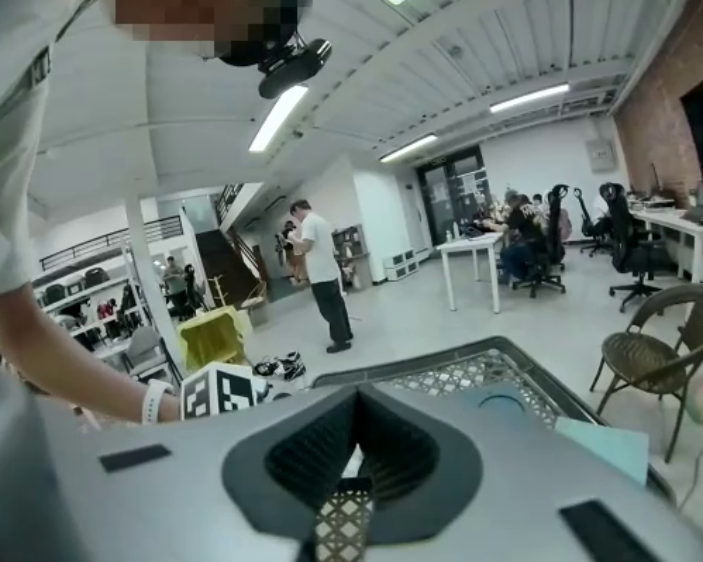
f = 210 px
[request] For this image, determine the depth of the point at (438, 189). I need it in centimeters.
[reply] 490.9 cm.
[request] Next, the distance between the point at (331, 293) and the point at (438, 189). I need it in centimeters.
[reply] 450.2 cm.
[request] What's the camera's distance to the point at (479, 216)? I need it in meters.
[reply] 2.859 m.
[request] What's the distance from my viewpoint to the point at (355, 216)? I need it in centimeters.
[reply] 416.8 cm.
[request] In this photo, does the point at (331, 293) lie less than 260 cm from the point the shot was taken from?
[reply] Yep.
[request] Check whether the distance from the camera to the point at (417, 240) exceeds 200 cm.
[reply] Yep.
